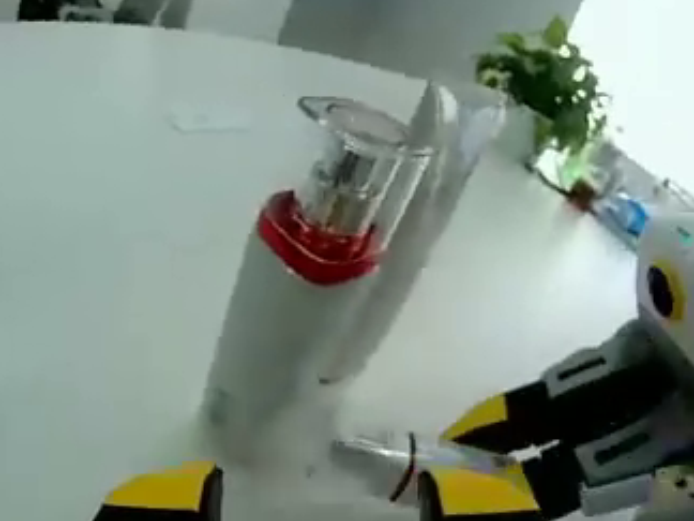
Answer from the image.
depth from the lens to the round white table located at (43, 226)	268 millimetres
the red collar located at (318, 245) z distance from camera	141 millimetres
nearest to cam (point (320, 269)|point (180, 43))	point (320, 269)
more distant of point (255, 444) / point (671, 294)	point (255, 444)
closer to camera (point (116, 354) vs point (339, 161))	point (339, 161)
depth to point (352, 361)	227 millimetres
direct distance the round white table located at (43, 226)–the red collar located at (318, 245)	241 millimetres
